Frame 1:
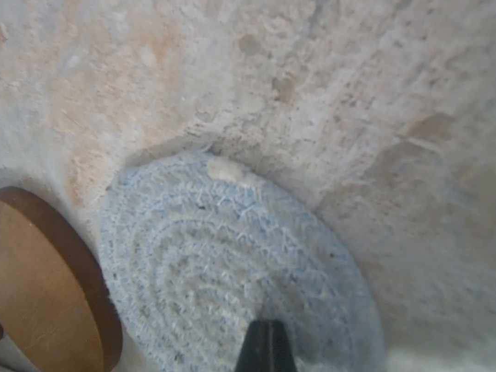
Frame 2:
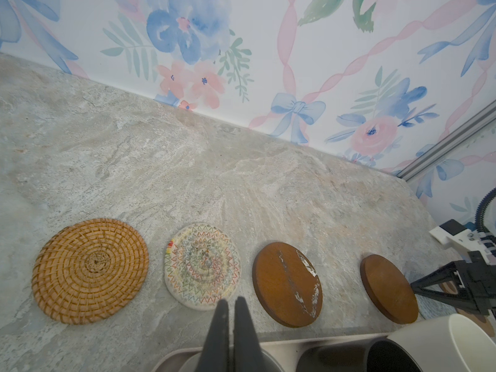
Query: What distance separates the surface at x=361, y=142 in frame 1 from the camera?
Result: 70 millimetres or so.
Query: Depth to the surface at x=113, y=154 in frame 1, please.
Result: I'd estimate 115 millimetres.
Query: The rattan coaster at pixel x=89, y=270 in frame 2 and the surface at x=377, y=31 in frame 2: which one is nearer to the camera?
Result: The nearer one is the rattan coaster at pixel x=89, y=270 in frame 2.
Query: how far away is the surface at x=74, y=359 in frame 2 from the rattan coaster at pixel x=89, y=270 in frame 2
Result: It's about 72 millimetres.
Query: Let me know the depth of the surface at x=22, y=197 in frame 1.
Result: 148 millimetres or so.
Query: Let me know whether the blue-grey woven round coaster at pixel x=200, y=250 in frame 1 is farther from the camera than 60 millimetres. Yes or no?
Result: Yes
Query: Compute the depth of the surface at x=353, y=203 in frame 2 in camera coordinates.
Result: Approximately 528 millimetres.
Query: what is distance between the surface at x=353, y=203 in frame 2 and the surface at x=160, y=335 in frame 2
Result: Around 483 millimetres.
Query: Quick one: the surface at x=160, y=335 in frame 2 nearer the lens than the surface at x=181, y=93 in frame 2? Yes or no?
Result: Yes
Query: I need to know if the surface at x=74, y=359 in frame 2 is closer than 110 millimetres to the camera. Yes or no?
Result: No
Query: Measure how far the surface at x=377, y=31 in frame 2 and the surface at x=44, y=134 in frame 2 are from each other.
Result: 621 millimetres
